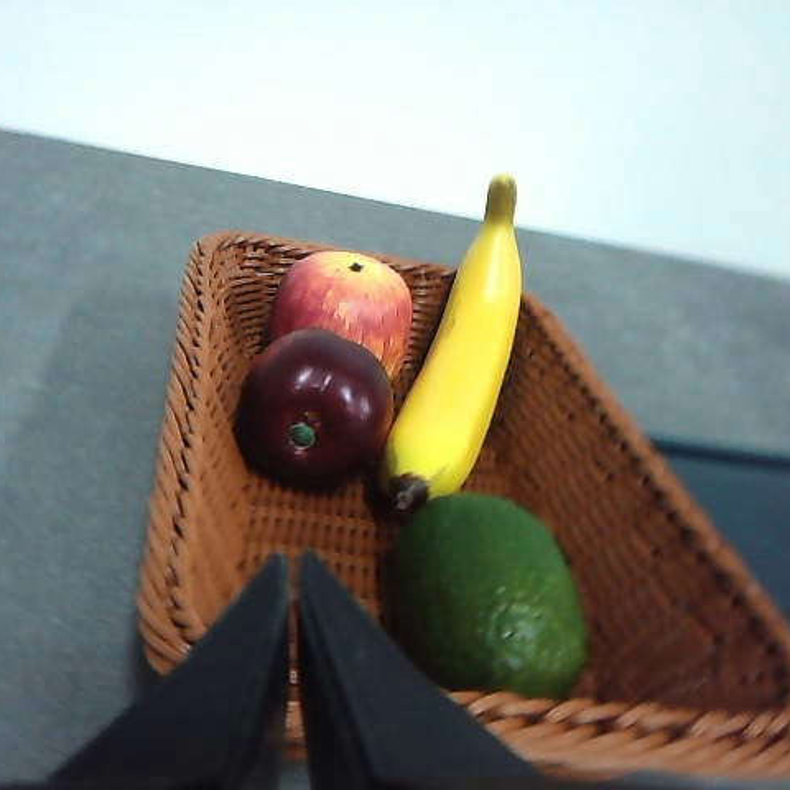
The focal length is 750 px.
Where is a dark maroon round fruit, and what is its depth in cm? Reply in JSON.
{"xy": [315, 405], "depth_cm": 29.1}
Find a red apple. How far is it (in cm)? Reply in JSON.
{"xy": [343, 302], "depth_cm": 34.1}
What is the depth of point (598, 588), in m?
0.287
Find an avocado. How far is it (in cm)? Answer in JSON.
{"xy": [486, 596], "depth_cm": 22.2}
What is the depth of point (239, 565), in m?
0.274
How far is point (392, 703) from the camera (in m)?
0.078
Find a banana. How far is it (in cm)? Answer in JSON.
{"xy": [464, 354], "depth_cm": 35.4}
